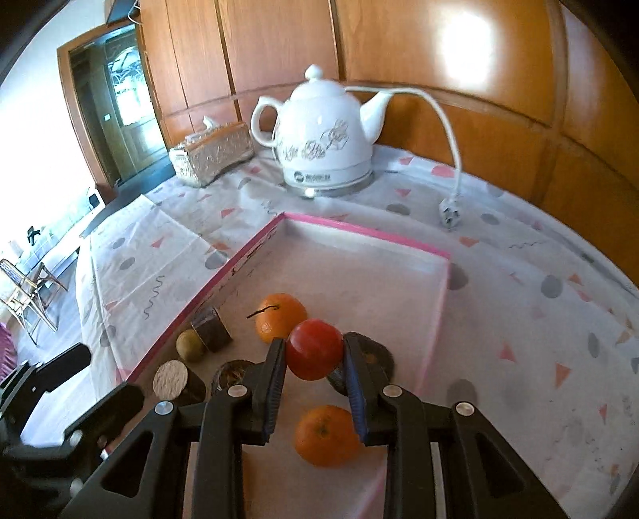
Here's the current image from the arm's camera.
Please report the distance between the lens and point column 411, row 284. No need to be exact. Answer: 0.22m
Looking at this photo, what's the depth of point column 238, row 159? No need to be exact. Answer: 0.50m
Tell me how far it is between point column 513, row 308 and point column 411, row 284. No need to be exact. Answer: 0.11m
